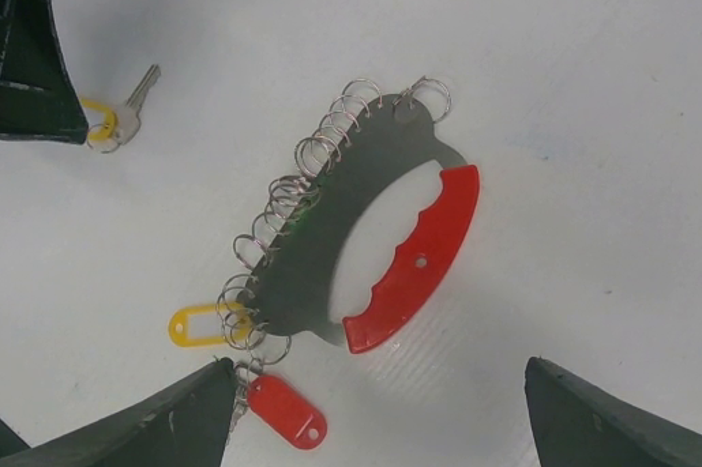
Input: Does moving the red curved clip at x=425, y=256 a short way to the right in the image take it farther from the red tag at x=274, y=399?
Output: Yes.
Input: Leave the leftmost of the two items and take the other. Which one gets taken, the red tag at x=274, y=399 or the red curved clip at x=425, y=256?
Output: The red curved clip.
